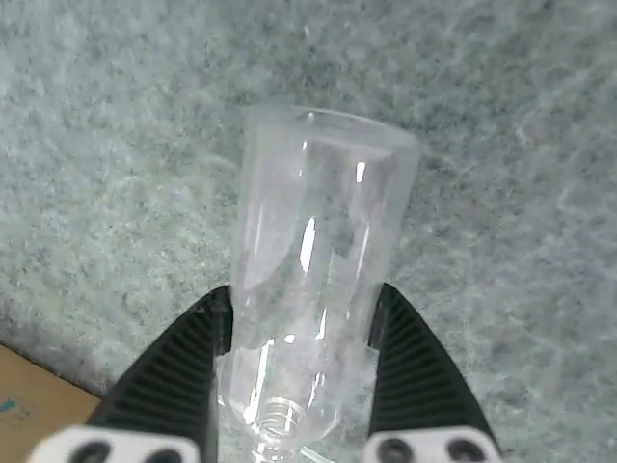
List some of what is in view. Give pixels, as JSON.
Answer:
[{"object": "clear open-necked bottle", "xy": [319, 212]}]

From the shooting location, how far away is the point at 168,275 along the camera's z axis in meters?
0.191

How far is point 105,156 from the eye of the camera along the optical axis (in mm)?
188

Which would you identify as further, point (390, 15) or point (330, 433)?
point (330, 433)

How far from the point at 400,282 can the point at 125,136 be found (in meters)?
0.127

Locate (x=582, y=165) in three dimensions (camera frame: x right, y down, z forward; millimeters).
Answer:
(81, -20, 133)

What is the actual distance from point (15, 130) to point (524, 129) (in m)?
0.215

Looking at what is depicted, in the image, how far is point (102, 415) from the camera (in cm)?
8.0

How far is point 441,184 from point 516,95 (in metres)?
0.035

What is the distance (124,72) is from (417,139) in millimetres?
120

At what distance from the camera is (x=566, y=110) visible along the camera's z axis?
5.16 inches

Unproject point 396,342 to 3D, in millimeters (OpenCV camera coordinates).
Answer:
(20, 28, 109)

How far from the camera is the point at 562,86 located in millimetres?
130

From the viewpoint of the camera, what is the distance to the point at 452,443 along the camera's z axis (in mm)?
77

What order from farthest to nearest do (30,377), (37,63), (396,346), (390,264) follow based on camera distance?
(30,377) → (37,63) → (390,264) → (396,346)

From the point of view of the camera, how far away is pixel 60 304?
21.7 cm

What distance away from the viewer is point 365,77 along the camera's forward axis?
14.7cm

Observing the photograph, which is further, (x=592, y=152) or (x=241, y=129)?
(x=241, y=129)
